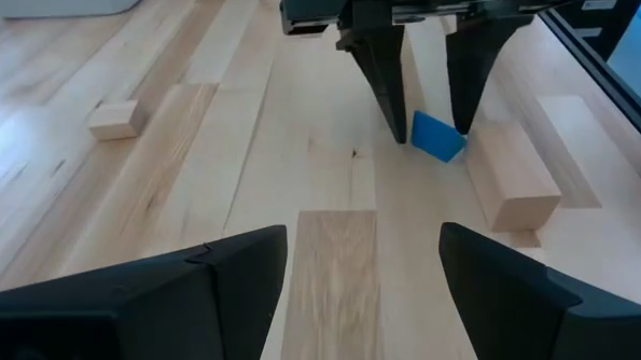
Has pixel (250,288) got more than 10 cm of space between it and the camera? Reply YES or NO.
NO
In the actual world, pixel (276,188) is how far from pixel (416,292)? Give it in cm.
About 10.7 cm
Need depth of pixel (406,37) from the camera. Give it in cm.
About 35.4 cm
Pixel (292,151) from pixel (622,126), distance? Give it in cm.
About 23.7 cm
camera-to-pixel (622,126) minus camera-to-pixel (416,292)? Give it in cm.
About 7.0 cm
